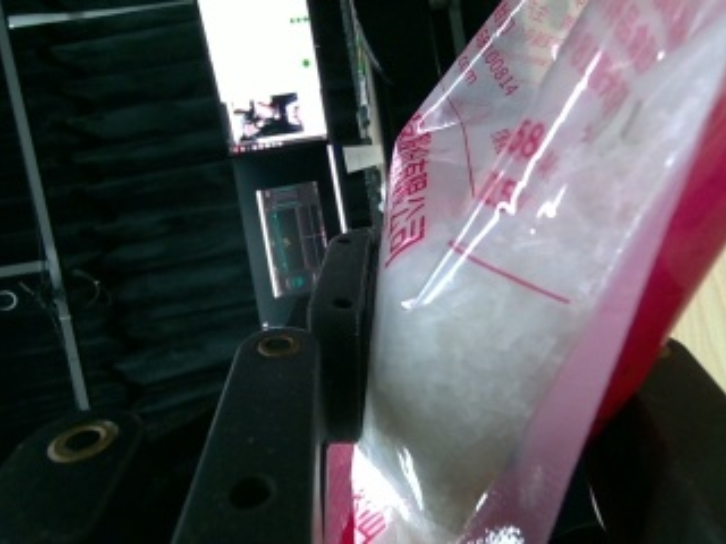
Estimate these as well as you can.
Q: camera to the surface at (32,375) distance pls
Reply in plain English.
A: The surface at (32,375) appears at a camera distance of 8.6 feet.
Q: Is the surface at (51,286) further away from the camera than the surface at (280,232)?
A: Yep
Q: What distance is there between the surface at (82,193) and the surface at (259,82)? Reply in plain English.
A: The vector from the surface at (82,193) to the surface at (259,82) has a length of 4.1 feet.
Q: Is the camera closer to the surface at (82,193) than to the surface at (302,48)?
A: Nope
